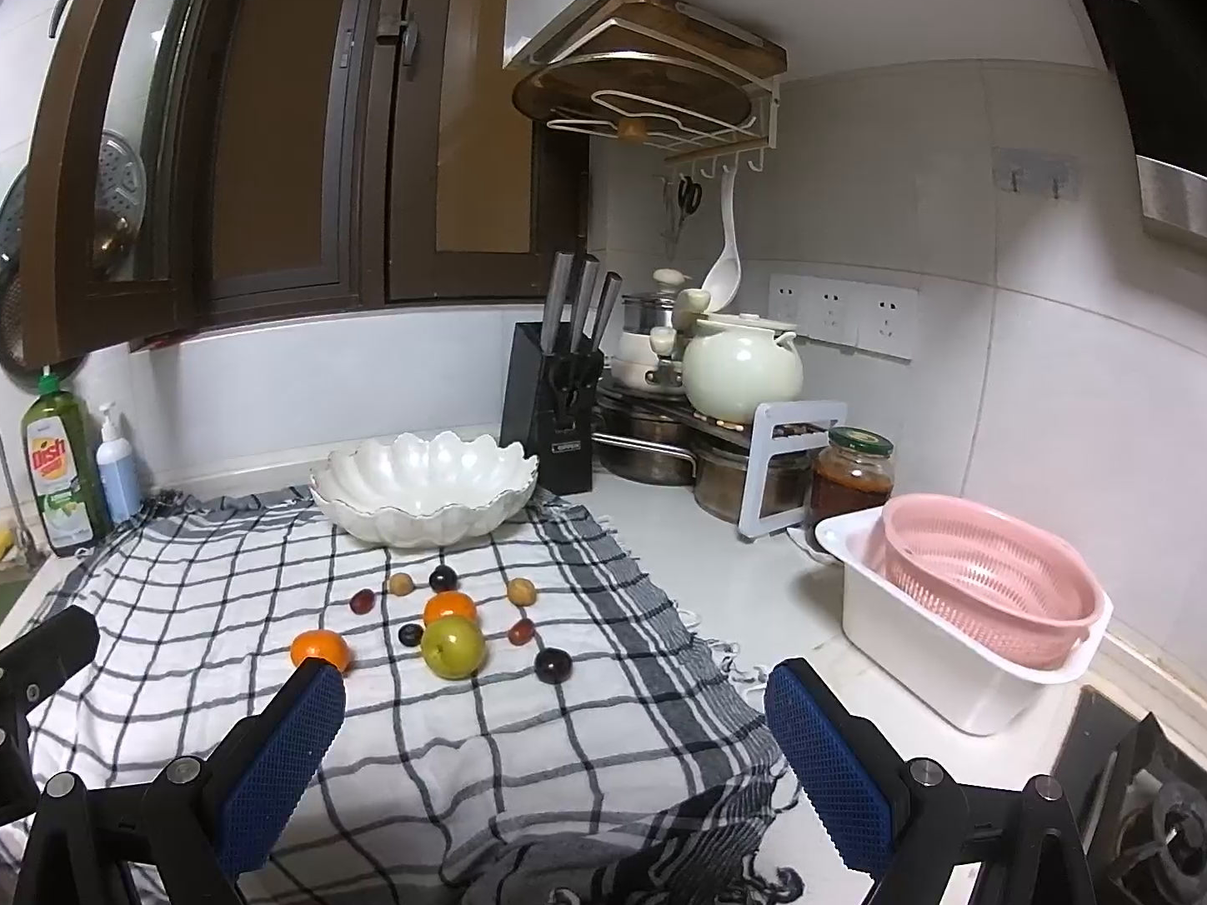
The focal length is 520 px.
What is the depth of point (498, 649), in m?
0.408
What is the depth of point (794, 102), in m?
0.536
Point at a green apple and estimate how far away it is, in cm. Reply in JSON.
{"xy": [453, 642], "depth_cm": 35.9}
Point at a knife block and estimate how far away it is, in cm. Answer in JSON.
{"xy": [549, 391], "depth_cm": 65.0}
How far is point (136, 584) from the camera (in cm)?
44.6
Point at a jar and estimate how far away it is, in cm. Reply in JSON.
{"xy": [855, 470], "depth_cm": 51.3}
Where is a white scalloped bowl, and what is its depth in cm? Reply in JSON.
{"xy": [406, 492], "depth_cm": 69.1}
